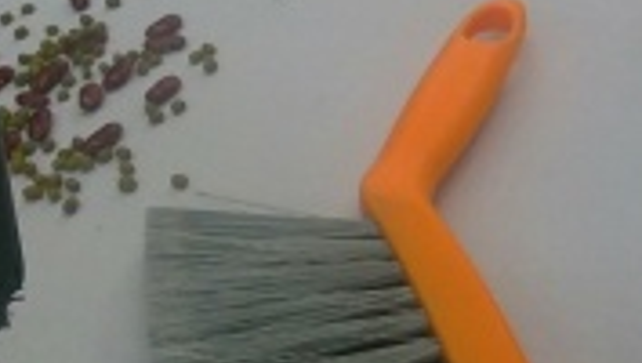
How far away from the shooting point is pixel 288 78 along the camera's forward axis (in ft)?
0.909

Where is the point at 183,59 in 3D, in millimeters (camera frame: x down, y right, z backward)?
(-45, -50, -290)

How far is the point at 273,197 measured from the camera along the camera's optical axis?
23.3cm

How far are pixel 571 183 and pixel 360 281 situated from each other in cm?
7.4

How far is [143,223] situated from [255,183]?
3.5 cm

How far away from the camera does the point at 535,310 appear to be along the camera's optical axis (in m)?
0.197

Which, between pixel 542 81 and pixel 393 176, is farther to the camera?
pixel 542 81

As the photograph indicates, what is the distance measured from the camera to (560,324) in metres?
0.193

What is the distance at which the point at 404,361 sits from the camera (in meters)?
0.178

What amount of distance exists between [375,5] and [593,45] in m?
0.084

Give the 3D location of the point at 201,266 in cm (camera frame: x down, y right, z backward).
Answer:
(2.2, -3.1, -21.0)

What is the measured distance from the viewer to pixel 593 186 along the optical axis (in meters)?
0.226

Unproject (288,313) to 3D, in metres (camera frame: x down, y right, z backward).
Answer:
(0.032, -0.008, -0.194)

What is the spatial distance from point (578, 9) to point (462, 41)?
6.7 cm

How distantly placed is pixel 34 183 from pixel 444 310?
13.8 cm

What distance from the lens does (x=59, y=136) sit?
263 mm

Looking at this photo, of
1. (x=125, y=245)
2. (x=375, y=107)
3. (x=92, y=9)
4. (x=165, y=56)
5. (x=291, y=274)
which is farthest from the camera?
(x=92, y=9)

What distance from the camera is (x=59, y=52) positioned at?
299mm

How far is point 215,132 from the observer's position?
0.846ft

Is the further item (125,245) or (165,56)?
(165,56)

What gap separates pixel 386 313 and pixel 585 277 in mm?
55

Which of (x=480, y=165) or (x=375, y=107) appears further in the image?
(x=375, y=107)

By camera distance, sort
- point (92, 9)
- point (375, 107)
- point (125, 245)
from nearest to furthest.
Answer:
1. point (125, 245)
2. point (375, 107)
3. point (92, 9)
